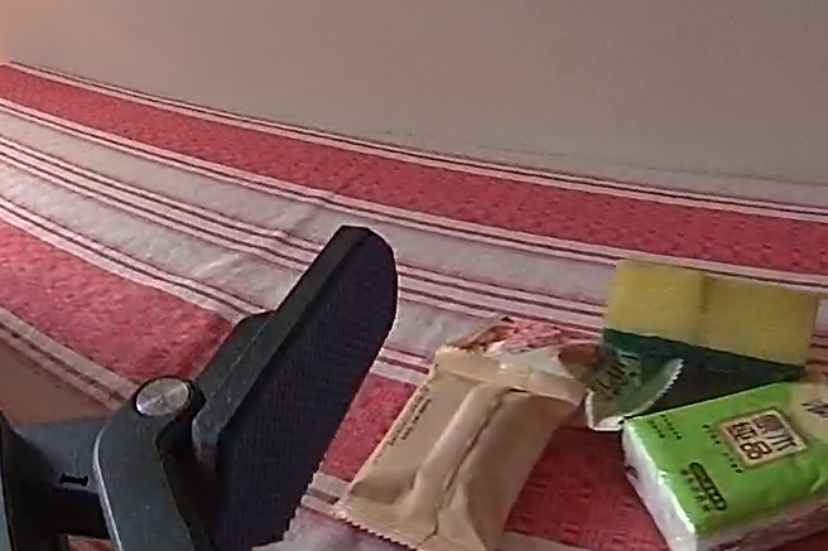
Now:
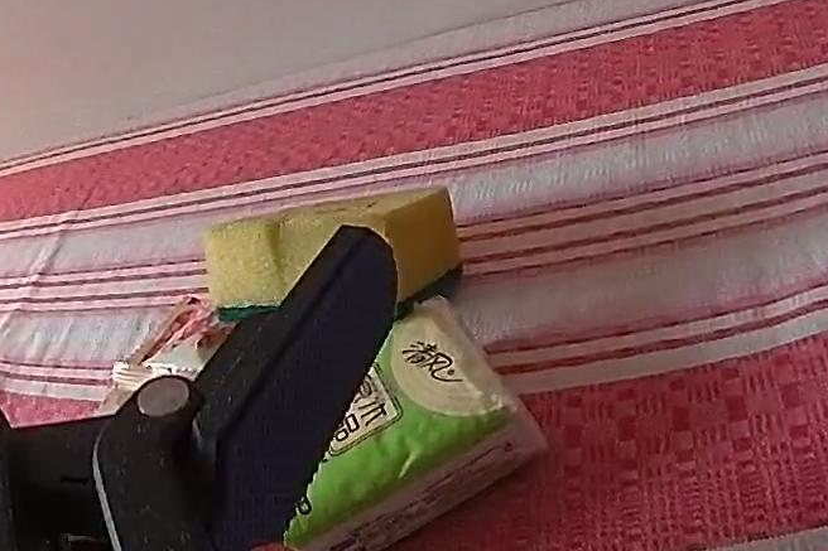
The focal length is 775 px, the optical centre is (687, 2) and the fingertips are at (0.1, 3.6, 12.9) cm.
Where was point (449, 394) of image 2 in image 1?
out of view
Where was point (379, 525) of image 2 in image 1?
[762, 534]
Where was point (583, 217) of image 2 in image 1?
out of view
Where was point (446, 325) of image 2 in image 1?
out of view
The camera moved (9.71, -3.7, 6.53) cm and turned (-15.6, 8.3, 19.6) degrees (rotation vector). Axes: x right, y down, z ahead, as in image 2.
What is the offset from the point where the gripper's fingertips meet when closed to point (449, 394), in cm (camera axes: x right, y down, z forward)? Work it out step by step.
In image 1: out of view, so can't triangulate
Depth by eye ≈ 14.6 cm
Right of the camera ≈ -5.1 cm
Down from the camera ≈ 8.5 cm
Offset = (right, down, depth) − fingertips = (-5.1, 8.5, 14.6) − (0.1, 3.6, 12.9) = (-5.2, 4.9, 1.7) cm
Between the fingers? no
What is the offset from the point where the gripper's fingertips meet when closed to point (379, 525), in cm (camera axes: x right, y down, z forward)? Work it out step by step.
In image 1: (762, 534)
Lens distortion: too large to triangulate
Depth by eye ≈ 13.1 cm
Right of the camera ≈ -6.7 cm
Down from the camera ≈ 11.4 cm
Offset = (right, down, depth) − fingertips = (-6.7, 11.4, 13.1) − (0.1, 3.6, 12.9) = (-6.8, 7.8, 0.2) cm
Between the fingers? no
